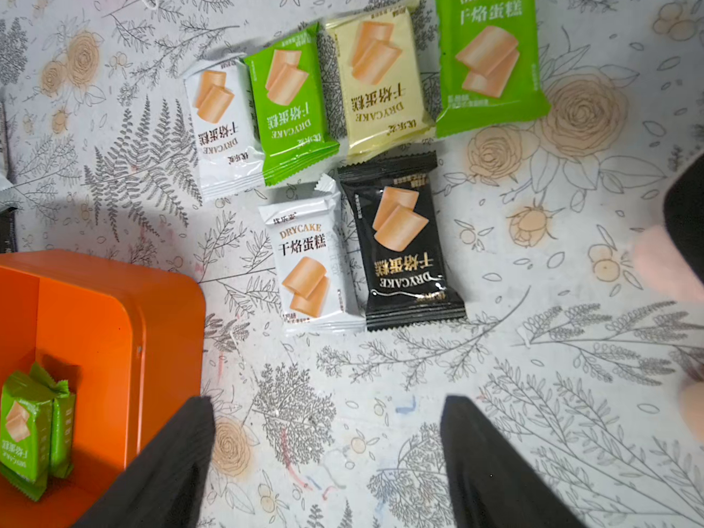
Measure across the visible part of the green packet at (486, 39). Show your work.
Actual span ≈ 4.5 cm
Edges: (440, 43), (536, 36)
Span in pixels = √((536 - 440)² + (43 - 36)²) = 96 px
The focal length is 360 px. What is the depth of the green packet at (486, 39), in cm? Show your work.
Distance = focal length · actual span / span in pixels = 360 · 4.5 / 96 = 16.9 cm
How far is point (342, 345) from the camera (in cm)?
22.2
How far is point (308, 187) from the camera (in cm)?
23.1
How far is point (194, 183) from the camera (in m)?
0.264
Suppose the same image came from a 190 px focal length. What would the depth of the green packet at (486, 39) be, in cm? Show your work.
Distance = focal length · actual span / span in pixels = 190 · 4.5 / 96 = 8.9 cm
